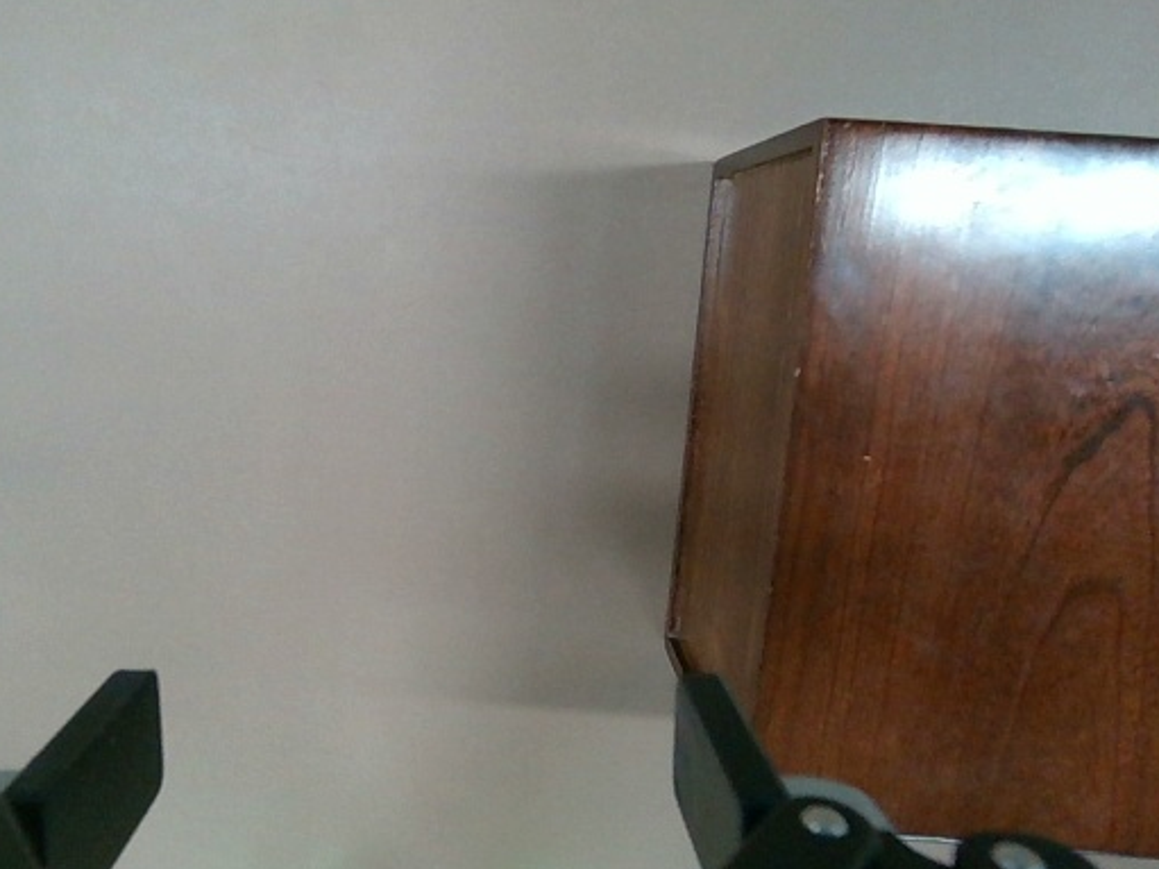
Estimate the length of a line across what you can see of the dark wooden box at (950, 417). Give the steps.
Actual size: about 33.6 cm
Edge pixels: (923, 831), (969, 130)
Size in the image = sqrt((969 - 923)^2 + (831 - 130)^2) = 703 px
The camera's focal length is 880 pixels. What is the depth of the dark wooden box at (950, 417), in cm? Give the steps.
Distance from the camera = focal length * actual size / size in the image = 880 * 33.6 / 703 = 42.1 cm
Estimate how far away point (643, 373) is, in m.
0.616
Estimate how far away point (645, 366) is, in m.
0.616
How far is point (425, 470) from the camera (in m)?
0.633
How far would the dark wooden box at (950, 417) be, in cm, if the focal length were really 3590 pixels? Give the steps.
Distance from the camera = focal length * actual size / size in the image = 3590 * 33.6 / 703 = 171.6 cm
